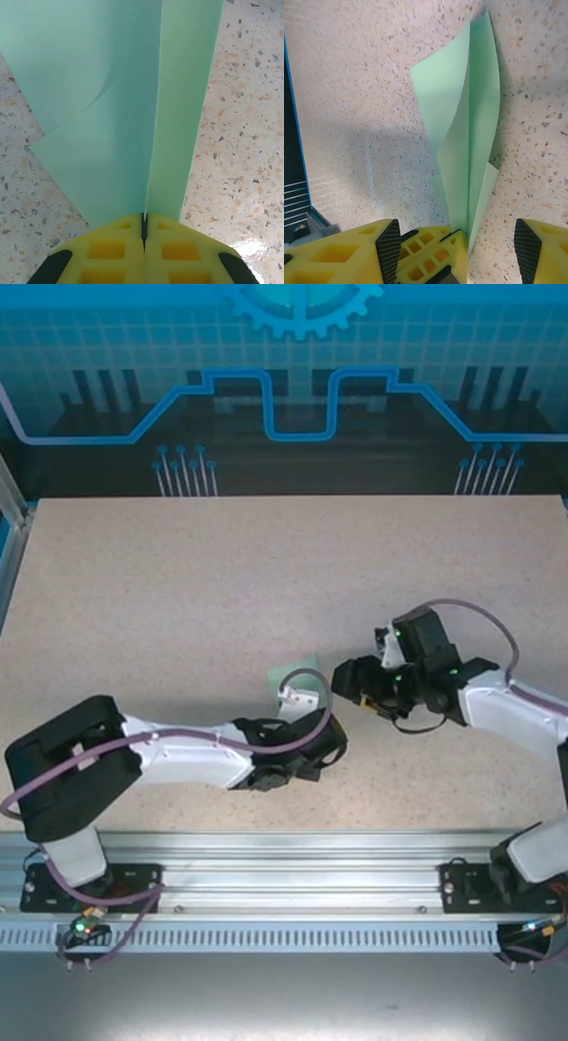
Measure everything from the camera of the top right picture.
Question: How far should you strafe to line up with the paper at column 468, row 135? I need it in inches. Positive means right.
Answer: 0.4

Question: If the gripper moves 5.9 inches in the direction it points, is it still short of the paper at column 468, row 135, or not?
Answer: no

